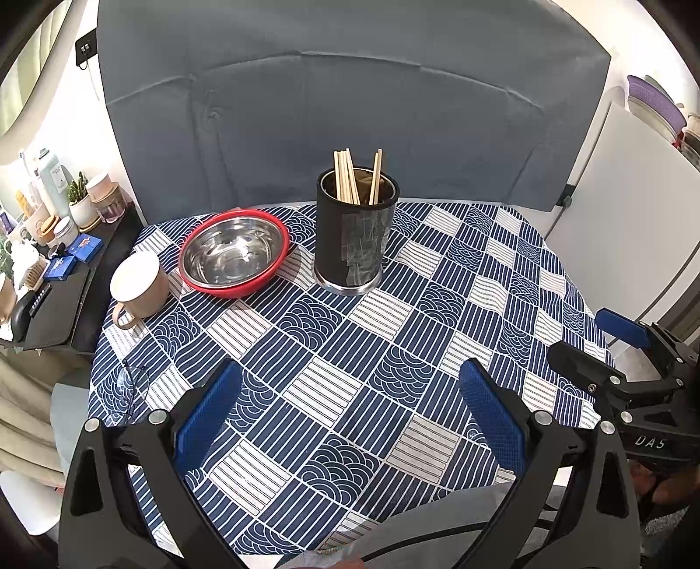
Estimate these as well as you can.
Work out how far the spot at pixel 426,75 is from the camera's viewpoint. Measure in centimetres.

35.9 cm

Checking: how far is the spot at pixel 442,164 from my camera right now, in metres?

0.526 m

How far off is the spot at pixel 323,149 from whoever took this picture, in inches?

18.1 in

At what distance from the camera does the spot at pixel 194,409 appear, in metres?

0.073 m

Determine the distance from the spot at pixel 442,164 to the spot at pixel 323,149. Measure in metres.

0.262 m

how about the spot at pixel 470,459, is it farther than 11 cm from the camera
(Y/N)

Y

